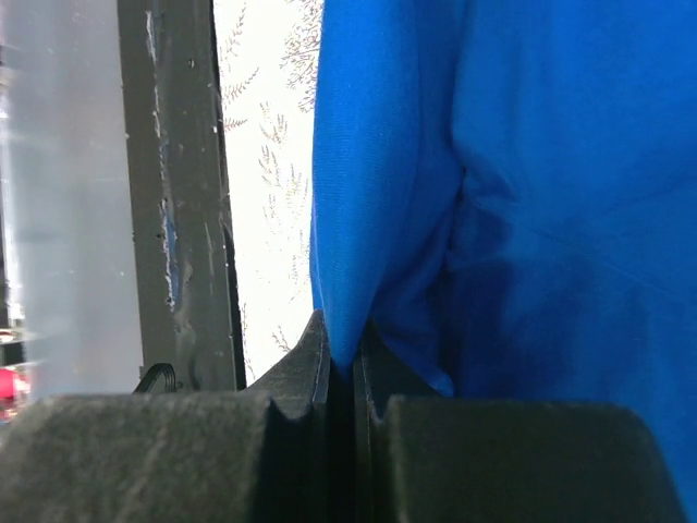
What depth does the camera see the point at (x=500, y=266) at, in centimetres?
13.7 cm

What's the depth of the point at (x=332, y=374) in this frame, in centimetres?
9.3 cm

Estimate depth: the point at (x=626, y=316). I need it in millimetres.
116 mm

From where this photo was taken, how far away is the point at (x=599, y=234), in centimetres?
11.8 cm

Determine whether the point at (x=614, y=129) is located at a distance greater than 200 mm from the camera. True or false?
False

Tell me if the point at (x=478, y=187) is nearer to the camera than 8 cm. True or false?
False

